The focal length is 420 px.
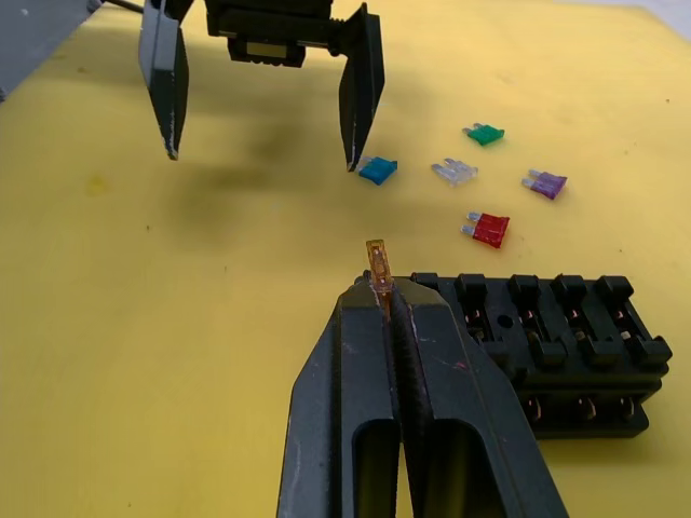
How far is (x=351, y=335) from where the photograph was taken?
7.0 centimetres

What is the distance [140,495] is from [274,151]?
0.17m

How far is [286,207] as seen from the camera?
20.0cm

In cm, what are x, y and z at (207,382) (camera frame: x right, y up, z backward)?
(-4.5, -4.1, -13.7)

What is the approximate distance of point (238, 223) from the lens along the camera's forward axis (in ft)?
0.62

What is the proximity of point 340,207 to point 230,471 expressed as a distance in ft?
0.41

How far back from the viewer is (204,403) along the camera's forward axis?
0.434ft

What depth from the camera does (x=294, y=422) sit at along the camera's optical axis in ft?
0.20

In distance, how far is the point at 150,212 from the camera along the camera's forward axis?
0.624ft

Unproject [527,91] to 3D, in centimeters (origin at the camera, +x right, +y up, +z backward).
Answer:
(13.4, 12.4, -31.1)

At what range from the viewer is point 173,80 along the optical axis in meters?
0.17

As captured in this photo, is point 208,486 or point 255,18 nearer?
point 208,486

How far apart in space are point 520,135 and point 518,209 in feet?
0.25

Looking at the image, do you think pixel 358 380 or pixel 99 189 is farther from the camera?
pixel 99 189

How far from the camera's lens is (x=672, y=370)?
0.518 feet

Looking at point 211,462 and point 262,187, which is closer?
point 211,462

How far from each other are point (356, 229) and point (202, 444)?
0.11 meters

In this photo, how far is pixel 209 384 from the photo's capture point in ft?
0.45

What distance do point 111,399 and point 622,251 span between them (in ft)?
0.73

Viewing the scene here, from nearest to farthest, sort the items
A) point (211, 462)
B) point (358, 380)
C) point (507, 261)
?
point (358, 380) < point (211, 462) < point (507, 261)

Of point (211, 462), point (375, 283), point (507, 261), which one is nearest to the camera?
point (375, 283)

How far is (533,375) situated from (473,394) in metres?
0.08

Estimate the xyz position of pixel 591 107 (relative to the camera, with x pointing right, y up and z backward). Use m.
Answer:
(0.177, 0.109, -0.302)
